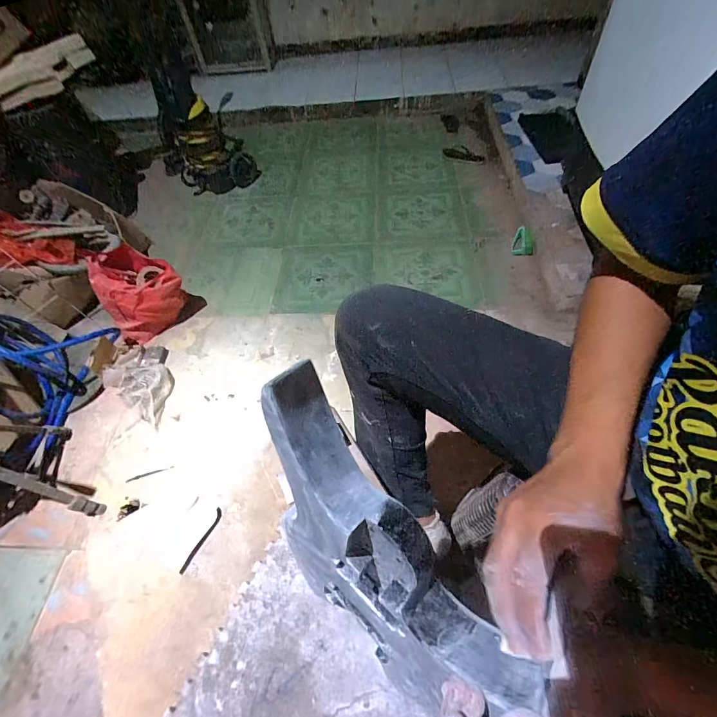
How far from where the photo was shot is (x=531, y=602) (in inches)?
9.41

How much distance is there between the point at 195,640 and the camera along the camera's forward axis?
487 millimetres

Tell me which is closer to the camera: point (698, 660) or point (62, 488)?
point (698, 660)

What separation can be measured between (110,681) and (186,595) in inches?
4.88

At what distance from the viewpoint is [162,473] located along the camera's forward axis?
3.357 feet

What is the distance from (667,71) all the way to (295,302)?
131.7cm

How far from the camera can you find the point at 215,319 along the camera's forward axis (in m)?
1.35

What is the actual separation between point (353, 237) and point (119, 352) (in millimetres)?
957

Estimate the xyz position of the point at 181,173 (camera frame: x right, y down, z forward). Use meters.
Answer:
(-0.830, -0.869, 1.717)

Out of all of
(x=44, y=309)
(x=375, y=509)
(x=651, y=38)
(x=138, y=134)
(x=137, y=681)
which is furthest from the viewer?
(x=138, y=134)

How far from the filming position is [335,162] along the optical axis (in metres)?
2.05

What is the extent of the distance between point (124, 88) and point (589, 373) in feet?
6.91

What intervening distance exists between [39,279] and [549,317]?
1.69 m

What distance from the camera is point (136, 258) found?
3.880ft

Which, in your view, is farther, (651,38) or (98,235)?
(98,235)

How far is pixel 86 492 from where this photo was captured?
103.6cm

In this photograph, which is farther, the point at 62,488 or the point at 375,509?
the point at 62,488

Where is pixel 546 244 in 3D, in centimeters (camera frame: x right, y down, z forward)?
(66.2, -40.2, 128.6)

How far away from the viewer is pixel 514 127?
1.83m

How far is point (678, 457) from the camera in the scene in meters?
0.31

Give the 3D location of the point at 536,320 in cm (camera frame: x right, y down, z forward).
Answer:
(58.1, -12.3, 119.4)

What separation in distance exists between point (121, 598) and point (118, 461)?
25.46 inches

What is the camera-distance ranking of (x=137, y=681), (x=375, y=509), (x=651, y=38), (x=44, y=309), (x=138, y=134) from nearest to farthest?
(x=375, y=509) < (x=137, y=681) < (x=651, y=38) < (x=44, y=309) < (x=138, y=134)
